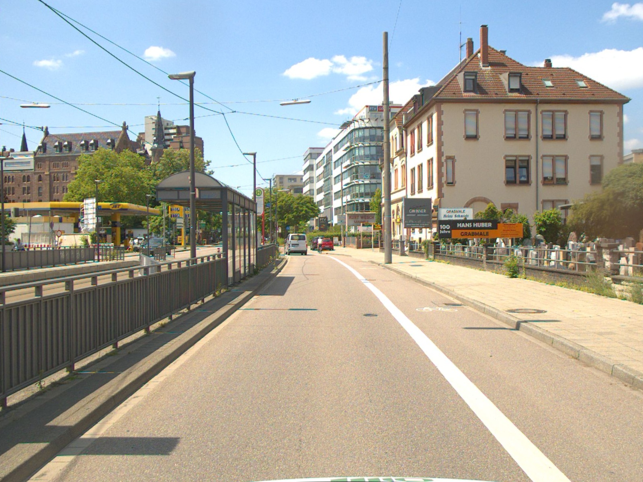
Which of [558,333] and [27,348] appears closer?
[27,348]

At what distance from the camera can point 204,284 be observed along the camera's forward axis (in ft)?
45.4

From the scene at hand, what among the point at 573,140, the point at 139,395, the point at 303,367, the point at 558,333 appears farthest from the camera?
the point at 573,140

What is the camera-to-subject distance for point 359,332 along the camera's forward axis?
34.0 feet

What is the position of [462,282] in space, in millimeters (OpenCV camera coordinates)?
(4327, 1202, 19716)

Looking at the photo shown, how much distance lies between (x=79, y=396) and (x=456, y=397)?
346cm

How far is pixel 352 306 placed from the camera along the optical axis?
14261mm

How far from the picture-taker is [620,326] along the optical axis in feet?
32.3

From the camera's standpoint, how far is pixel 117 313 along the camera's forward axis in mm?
8205

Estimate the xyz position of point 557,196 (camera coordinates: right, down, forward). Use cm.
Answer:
(1836, -328, 4977)

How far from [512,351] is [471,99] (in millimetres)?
42841

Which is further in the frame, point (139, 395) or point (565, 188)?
point (565, 188)

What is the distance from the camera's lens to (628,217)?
3505 cm

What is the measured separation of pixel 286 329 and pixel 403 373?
12.2 ft

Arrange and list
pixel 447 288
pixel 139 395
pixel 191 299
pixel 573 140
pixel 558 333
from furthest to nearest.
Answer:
pixel 573 140 → pixel 447 288 → pixel 191 299 → pixel 558 333 → pixel 139 395

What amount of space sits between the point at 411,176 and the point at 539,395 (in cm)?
5418

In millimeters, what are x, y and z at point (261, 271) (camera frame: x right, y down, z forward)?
(-2330, 1137, 25282)

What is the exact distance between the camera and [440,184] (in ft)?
161

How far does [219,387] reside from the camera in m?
6.50

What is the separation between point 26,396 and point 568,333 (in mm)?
7251

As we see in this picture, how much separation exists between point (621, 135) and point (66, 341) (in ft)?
169

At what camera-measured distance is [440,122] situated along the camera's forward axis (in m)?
49.2
